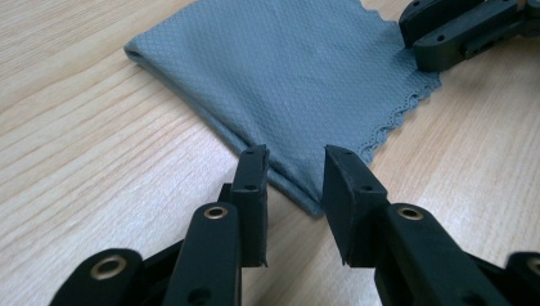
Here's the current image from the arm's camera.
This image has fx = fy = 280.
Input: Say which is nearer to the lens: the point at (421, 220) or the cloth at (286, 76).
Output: The closer one is the point at (421, 220).
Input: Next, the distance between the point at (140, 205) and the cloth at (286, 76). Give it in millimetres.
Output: They're about 83 mm apart.
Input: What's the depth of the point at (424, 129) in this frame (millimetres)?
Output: 134 mm from the camera.
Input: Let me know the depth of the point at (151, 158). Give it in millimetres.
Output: The point at (151, 158) sits about 115 mm away.
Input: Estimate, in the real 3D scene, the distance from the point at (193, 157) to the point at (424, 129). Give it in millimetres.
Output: I'd say 109 mm.
